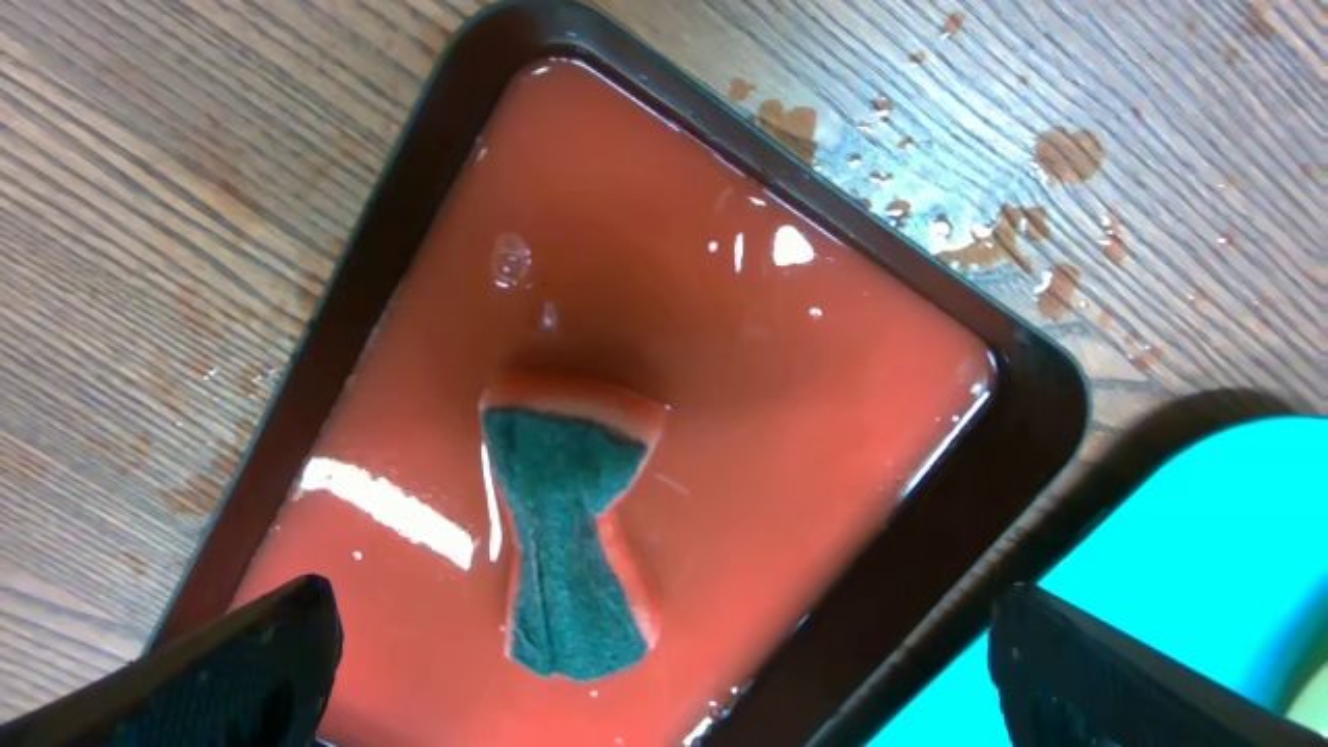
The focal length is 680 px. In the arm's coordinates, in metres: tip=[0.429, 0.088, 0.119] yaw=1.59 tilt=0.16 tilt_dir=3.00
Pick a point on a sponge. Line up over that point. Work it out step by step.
Sponge: at (569, 426)
Spot straight below the gripper: (653, 372)
Gap right in the picture ≈ -0.024 m
Gap up in the picture ≈ -0.009 m
Picture right, in the arm's axes = (cos(yaw), sin(yaw)) = (cos(1.59), sin(1.59)) = (-0.019, 1.000)
Picture up, in the arm's axes = (-sin(yaw), cos(yaw)) = (-1.000, -0.019)
Move = gap right × picture right + gap up × picture up = -0.024 × (-0.019, 1.000) + (-0.009) × (-1.000, -0.019) = (0.009, -0.024) m
New position = tip + move = (0.429, 0.088) + (0.009, -0.024) = (0.438, 0.064) m
Length of the move = √(0.009² + (-0.024)²) = 0.026 m
Already lined up (within 0.02 m)? 0.026 ≥ 0.02, so no
